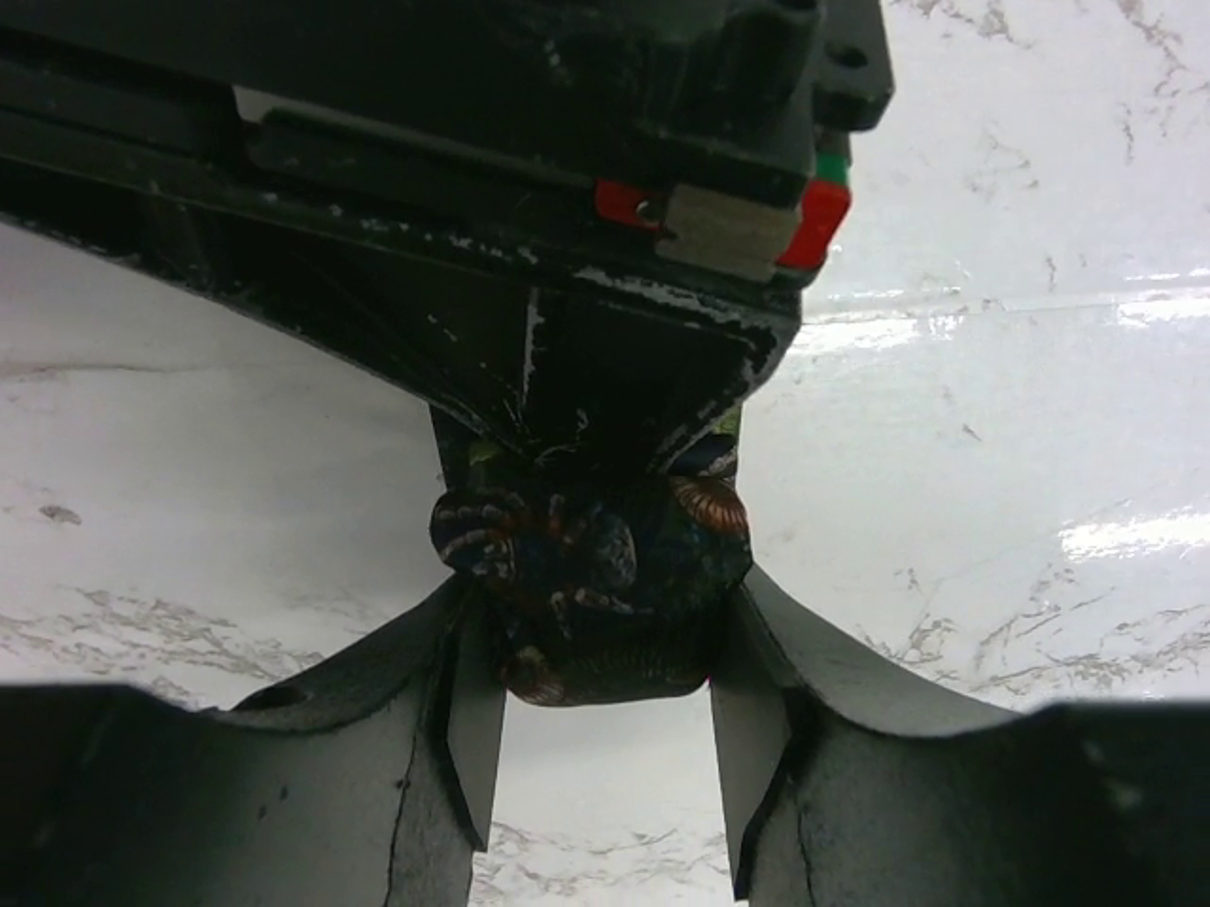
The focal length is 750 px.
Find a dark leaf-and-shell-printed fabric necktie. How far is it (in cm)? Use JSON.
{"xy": [607, 581], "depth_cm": 10.2}
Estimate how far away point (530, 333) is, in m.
0.087
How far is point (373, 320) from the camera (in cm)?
9.3
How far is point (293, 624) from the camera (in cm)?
16.7
